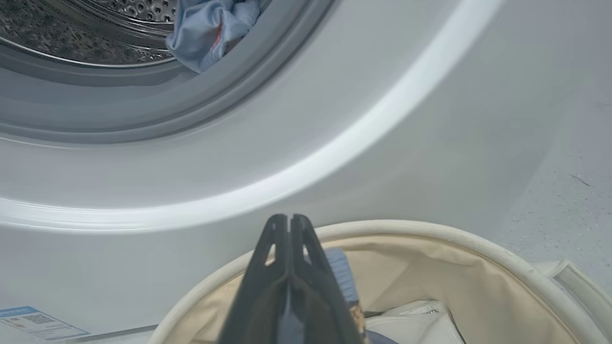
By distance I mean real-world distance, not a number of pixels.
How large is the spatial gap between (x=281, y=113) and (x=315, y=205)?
82 mm

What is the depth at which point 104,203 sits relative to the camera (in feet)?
0.848

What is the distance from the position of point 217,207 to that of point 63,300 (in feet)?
0.764

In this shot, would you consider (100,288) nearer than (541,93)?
No

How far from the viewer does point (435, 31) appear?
18.7cm

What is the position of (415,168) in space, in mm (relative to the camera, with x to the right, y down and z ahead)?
(82, -3, 242)

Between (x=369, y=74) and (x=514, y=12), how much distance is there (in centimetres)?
8.0

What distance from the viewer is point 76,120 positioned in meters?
0.226

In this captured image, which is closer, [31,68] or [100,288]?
[31,68]

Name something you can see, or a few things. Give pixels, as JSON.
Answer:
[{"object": "drum", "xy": [98, 0]}]

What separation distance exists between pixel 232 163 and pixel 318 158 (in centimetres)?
6.6

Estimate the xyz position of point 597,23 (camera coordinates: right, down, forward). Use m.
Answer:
(0.162, -0.083, 0.176)

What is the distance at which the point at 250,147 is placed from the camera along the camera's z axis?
0.238m

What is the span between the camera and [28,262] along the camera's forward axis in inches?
10.85

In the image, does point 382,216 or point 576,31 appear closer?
point 576,31

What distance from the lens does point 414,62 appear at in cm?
20.0

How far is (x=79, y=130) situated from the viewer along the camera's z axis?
223 millimetres

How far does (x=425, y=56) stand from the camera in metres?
0.197
